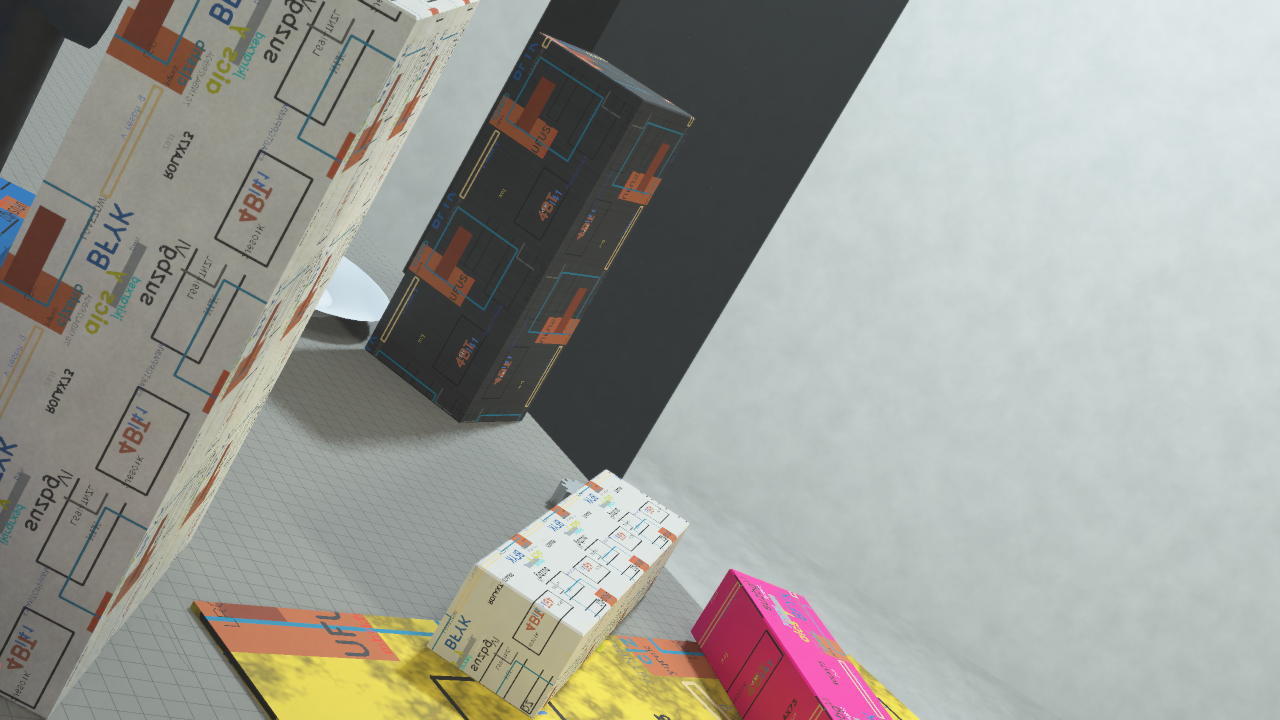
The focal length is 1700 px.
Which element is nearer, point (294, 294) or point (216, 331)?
point (216, 331)

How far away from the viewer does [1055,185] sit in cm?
312.7

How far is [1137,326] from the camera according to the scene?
3130 mm

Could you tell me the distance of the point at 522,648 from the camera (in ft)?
2.057

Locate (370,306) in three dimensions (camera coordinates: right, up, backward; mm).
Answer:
(-152, 30, -957)

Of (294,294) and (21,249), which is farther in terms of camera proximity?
(294,294)

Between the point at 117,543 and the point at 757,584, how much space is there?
381 mm

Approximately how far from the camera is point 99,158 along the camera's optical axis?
17.27 inches

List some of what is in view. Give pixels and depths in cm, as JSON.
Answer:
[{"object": "box", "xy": [528, 233], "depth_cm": 88.2}]

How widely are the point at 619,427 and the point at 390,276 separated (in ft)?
3.859

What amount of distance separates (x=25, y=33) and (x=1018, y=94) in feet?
8.709

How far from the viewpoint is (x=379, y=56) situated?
43.1cm

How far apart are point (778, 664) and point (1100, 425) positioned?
256.9cm

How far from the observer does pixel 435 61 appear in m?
0.533

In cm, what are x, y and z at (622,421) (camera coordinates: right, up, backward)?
(-2.3, -8.1, -224.4)

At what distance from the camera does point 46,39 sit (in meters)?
0.670

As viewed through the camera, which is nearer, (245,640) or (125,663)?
(125,663)

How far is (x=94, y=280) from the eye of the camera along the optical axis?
1.465 ft
